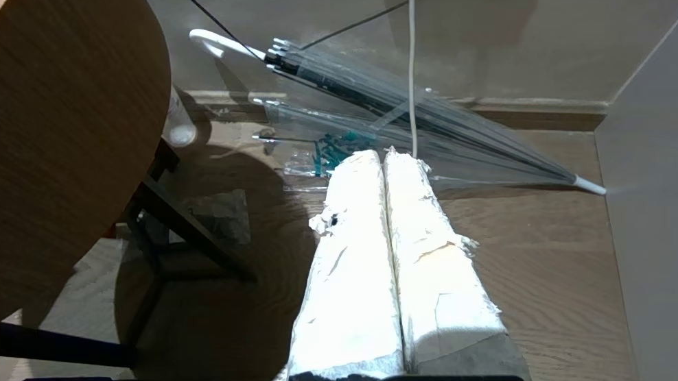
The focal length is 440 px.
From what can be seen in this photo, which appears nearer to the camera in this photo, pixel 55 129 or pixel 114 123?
pixel 55 129

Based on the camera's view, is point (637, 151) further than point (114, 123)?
Yes

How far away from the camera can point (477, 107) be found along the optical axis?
79.7cm

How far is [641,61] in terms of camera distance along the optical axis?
2.152 ft

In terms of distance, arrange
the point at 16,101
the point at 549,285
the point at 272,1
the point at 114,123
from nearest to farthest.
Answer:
the point at 16,101
the point at 114,123
the point at 272,1
the point at 549,285

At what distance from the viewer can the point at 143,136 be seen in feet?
1.10

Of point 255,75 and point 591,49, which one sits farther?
point 255,75

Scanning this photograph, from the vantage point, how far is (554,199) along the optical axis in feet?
2.50

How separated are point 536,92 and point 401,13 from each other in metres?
0.30

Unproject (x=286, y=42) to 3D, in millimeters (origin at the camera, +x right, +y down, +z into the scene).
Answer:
(-77, -217, 648)

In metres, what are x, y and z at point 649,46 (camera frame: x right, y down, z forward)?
(0.446, -0.207, 0.629)

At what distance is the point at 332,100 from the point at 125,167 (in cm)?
43.2

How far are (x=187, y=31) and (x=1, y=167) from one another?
0.49 metres

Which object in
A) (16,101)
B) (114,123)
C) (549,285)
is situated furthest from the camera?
(549,285)

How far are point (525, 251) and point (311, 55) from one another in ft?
1.54

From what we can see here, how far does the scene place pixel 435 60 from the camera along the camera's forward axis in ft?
2.29

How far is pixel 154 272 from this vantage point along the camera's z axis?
72.5 centimetres

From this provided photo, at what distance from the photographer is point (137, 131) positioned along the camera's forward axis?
0.33 m

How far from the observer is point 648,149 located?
64.0 centimetres

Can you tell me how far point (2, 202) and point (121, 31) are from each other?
0.13 meters

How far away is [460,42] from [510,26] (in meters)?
0.07

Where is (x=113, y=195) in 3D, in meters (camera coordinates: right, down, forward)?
(-0.162, 0.004, 0.318)

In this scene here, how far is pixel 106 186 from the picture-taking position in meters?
0.31
